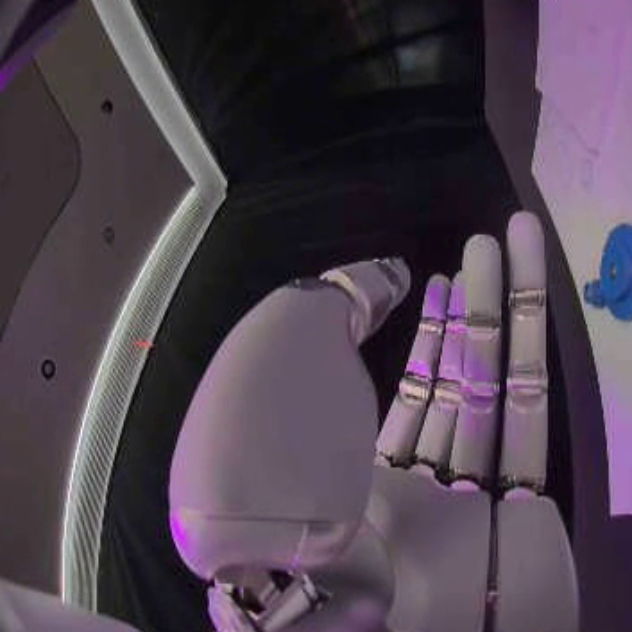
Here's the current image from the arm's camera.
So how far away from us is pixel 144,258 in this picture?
129.7 centimeters.

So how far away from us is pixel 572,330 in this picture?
17.7 centimeters.

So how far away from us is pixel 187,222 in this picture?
144.9 centimeters.

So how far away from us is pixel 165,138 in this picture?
140.6 centimeters.

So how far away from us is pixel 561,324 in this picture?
20.5 centimeters.

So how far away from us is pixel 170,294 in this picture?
134.3 centimeters.

